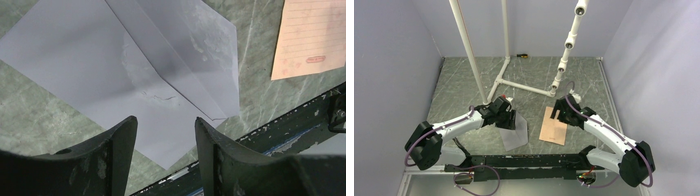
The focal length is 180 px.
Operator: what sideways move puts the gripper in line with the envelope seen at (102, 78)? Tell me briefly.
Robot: Around 6.1 centimeters left.
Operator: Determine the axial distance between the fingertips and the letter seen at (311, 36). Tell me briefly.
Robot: 12.7 centimeters from the fingertips.
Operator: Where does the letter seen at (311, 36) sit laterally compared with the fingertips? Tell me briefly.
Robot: Roughly 18.7 centimeters right for the letter seen at (311, 36).
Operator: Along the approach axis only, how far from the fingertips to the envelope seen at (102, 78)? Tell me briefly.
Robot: Approximately 3.9 centimeters.
